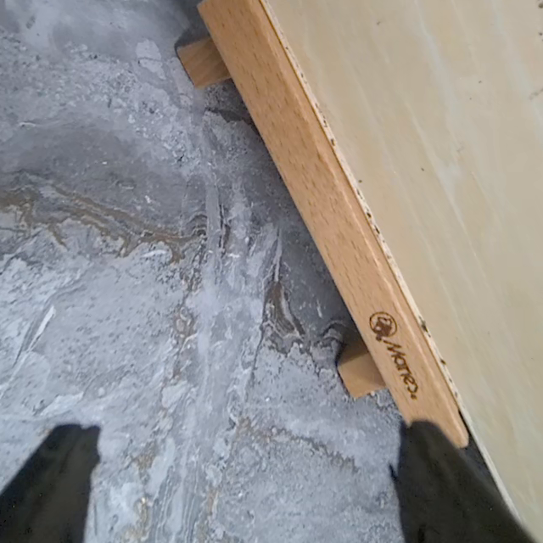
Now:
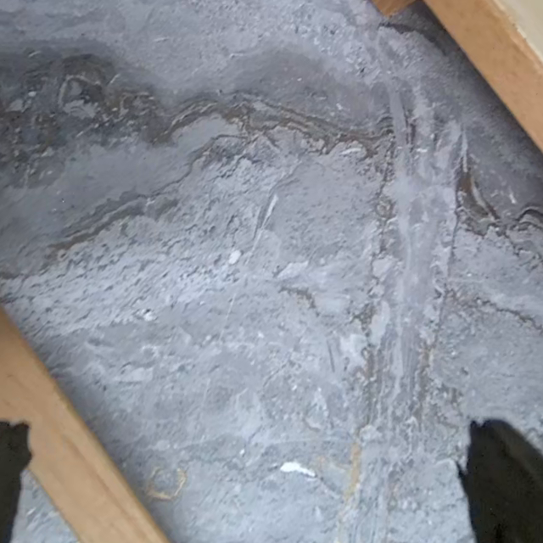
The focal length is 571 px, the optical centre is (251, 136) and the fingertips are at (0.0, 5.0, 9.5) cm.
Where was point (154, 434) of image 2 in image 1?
out of view
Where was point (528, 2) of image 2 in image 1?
[341, 105]
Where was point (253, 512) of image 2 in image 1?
out of view
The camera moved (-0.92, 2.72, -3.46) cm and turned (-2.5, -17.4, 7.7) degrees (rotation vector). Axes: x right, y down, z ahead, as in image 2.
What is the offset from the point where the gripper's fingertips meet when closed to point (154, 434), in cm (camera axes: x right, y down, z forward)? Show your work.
Same point in image 1: out of view, so can't triangulate
Depth by eye ~ 20.6 cm
Right of the camera ~ -3.5 cm
Down from the camera ~ 10.1 cm
Offset = (right, down, depth) - fingertips = (-3.5, 10.1, 20.6) - (0.0, 5.0, 9.5) = (-3.5, 5.1, 11.1) cm
If I closed now, would that point be between the fingertips? no
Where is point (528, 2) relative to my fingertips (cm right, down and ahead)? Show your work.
Same point in image 1: (341, 105)
Lens distortion: small, but non-square pixels can throw off triangulation
Depth by eye ~ 23.5 cm
Right of the camera ~ 11.4 cm
Down from the camera ~ -5.1 cm
Offset = (right, down, depth) - fingertips = (11.4, -5.1, 23.5) - (0.0, 5.0, 9.5) = (11.4, -10.1, 14.0) cm
If I closed now, would that point be between the fingertips? no
